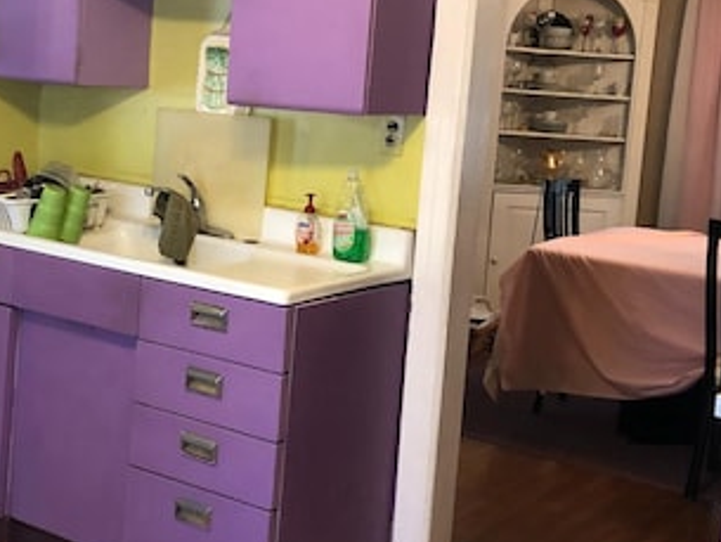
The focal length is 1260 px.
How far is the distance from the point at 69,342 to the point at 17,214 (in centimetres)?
41

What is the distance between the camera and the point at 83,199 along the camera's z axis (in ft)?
11.4

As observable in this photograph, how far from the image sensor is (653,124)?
746 cm

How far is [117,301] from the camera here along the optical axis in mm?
3188

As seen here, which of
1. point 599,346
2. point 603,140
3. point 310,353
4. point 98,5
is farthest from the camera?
point 603,140

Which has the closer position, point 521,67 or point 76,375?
point 76,375

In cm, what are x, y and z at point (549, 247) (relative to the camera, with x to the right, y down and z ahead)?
(76, -10, 521)

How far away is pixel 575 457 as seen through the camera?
16.4ft

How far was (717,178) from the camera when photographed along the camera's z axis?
283 inches

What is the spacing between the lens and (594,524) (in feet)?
14.1

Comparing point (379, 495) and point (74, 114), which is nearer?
point (379, 495)

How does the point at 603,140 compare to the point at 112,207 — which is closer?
the point at 112,207

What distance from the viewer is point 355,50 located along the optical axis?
3.03 meters

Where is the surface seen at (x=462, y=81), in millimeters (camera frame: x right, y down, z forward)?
(258, -484, 3248)

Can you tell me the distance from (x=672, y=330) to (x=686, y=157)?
2534 mm

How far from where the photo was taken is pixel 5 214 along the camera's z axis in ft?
11.4

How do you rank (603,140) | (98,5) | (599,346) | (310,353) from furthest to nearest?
(603,140) > (599,346) > (98,5) > (310,353)

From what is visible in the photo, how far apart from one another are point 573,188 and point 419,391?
11.5 feet

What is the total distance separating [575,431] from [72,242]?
2650mm

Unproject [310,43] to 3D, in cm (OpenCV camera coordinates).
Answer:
(-12, -56, 308)

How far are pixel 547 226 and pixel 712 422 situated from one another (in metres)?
2.11

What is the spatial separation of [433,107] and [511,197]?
13.2ft

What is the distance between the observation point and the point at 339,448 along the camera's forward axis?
3.18m
